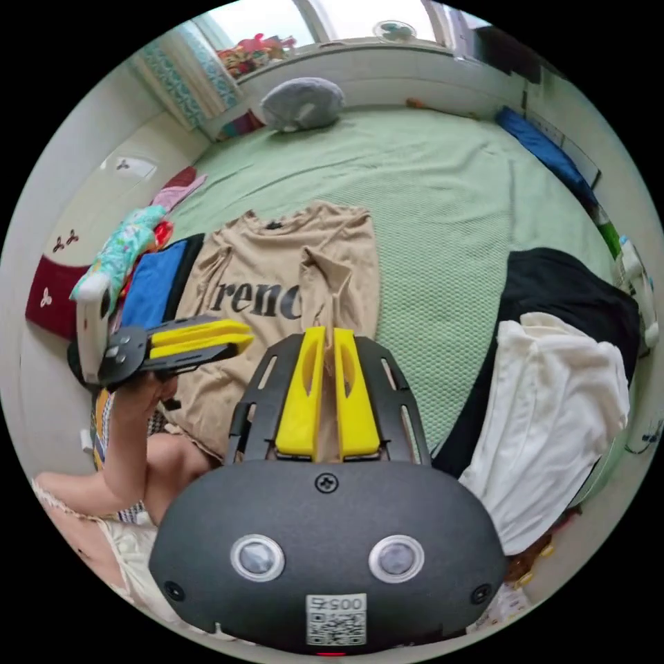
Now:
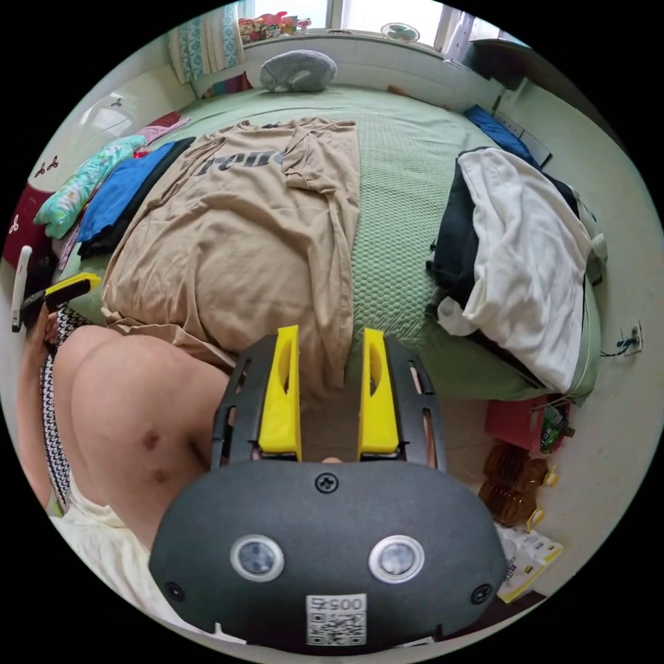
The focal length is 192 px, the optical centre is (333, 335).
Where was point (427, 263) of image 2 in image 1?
hidden
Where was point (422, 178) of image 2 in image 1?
[450, 336]
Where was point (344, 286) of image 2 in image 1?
hidden
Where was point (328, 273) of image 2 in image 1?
hidden
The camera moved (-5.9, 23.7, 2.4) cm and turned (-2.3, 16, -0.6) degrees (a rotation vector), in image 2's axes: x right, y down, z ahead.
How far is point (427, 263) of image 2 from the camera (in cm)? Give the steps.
In image 1: hidden, so can't triangulate
Depth ~ 18.5 cm
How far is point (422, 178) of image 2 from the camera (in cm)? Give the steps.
In image 1: (450, 336)
Lens distortion: too large to triangulate
Depth ~ 22.3 cm
